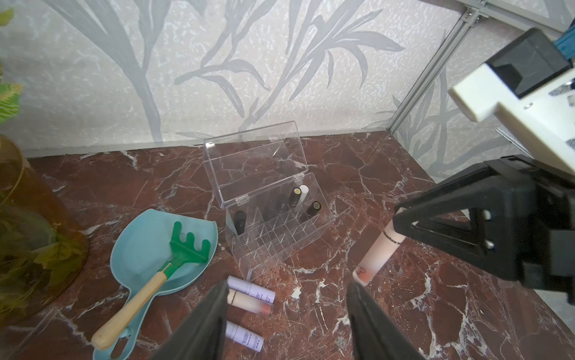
Operator: Camera-to-point at (358, 305) range? Round it.
Robot: It's roughly 8 centimetres from the lens.
Operator: distance camera the pale pink lipstick seen at (378, 258)
Round it.
Robot: 20 centimetres from the camera.
Operator: Does the point at (257, 261) sit beyond the 81 centimetres mark from the camera? Answer yes or no.
Robot: no
Operator: Which one's further back, the point at (358, 204) or the point at (175, 295)?
Robot: The point at (358, 204) is deeper.
Operator: At what distance from the camera does the point at (520, 174) appear? Round it.
Robot: Its depth is about 14 centimetres.
Operator: How far back from the lens is the point at (56, 57)? Round it.
Robot: Depth: 33 centimetres.
Operator: How far is the point at (123, 315) from me, looking through this camera? Round it.
Robot: About 24 centimetres from the camera.
